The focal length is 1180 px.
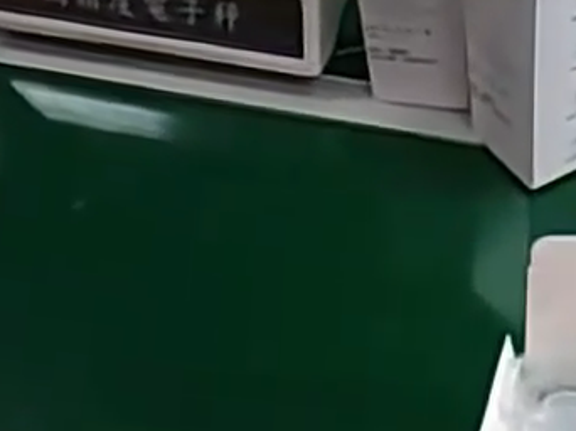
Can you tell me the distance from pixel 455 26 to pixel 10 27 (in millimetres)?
359

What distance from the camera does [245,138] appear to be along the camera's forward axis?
1.23 meters

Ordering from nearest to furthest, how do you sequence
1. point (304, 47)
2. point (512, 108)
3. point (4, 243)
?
point (512, 108), point (304, 47), point (4, 243)

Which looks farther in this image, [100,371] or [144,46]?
[100,371]

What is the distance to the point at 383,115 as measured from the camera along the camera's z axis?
2.816 feet

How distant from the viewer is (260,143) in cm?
123.6

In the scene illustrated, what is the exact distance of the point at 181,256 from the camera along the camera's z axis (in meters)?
1.25

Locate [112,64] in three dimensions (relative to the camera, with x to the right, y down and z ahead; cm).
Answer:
(-13.7, -11.9, 94.3)

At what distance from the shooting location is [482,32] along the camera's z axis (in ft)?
2.39

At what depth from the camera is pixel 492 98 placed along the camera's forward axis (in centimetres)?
76.1

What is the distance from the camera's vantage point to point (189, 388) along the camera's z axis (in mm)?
1263

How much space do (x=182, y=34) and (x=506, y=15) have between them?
0.27m

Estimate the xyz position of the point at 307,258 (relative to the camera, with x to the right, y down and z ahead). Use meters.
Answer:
(0.021, 0.046, 1.270)

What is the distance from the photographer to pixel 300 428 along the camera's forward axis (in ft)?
4.20

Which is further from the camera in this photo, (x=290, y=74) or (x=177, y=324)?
(x=177, y=324)

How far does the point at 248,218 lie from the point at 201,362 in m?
0.16

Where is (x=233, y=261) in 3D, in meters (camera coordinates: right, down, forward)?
(-0.057, 0.049, 1.258)

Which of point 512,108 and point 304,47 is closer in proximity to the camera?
point 512,108

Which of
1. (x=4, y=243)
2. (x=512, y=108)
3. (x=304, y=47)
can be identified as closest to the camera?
(x=512, y=108)

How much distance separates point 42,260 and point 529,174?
59.3cm

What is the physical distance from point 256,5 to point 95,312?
489mm

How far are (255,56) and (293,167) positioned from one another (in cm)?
39.9

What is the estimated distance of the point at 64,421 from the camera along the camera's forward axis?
1.22 meters
